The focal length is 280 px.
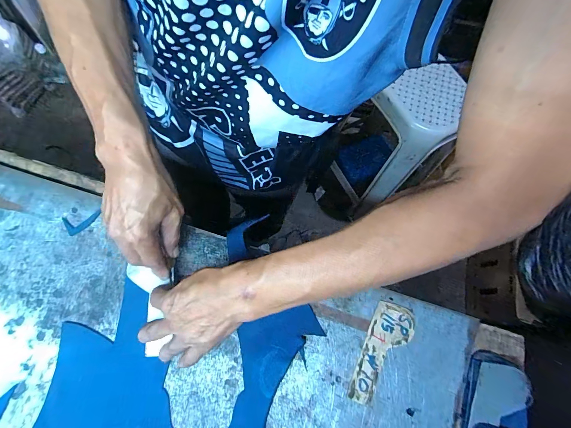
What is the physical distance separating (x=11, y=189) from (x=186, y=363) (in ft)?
1.090

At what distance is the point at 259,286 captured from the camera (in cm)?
24.9

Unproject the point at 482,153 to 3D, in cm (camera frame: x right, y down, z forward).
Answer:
(12.6, -3.9, 18.1)

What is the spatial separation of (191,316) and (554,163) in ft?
1.018

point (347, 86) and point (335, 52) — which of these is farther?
point (347, 86)

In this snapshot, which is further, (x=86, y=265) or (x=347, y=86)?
(x=86, y=265)

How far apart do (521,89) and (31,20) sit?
71.56 inches

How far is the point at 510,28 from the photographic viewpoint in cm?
14.0

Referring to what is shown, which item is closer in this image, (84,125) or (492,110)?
(492,110)

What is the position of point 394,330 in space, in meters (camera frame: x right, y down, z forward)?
(0.144, 0.155, 0.374)

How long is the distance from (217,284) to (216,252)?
121mm

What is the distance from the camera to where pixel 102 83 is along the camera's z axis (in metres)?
0.269

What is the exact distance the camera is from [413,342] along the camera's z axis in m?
0.372

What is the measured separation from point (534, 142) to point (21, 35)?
1.820 m

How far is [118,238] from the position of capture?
0.945ft

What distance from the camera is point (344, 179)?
50.35 inches

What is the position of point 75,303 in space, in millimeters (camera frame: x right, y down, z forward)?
(-268, 115, 360)

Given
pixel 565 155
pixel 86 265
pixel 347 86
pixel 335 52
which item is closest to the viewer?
pixel 565 155

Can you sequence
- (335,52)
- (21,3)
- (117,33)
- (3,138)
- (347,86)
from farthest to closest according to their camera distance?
1. (3,138)
2. (21,3)
3. (117,33)
4. (347,86)
5. (335,52)

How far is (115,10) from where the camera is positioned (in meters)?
0.280

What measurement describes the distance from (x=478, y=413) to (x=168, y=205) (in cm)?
44.5

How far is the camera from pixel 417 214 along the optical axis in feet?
0.672

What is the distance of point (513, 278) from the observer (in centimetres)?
105.6
